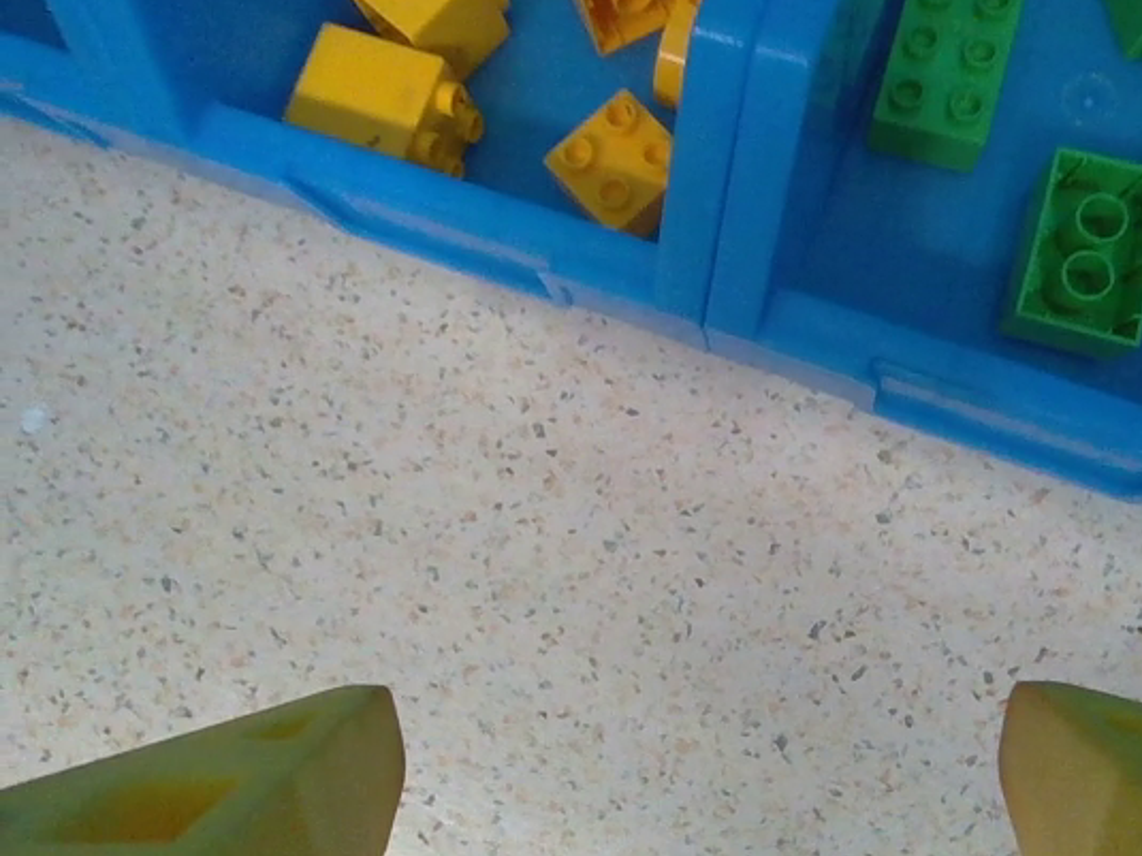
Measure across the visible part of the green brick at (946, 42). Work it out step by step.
True size ≈ 3.2 cm
Edge pixels: (896, 28), (1008, 59)
Size in the image = √((1008 − 896)² + (59 − 28)²) = 116 px
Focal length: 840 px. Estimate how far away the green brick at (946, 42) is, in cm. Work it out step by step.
Distance from the camera = focal length × true size / size in the image = 840 × 3.2 / 116 = 23.2 cm
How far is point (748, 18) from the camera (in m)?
0.14
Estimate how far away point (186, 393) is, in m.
0.26
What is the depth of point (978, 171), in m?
0.24
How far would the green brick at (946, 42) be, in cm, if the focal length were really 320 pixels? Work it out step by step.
Distance from the camera = focal length × true size / size in the image = 320 × 3.2 / 116 = 8.8 cm
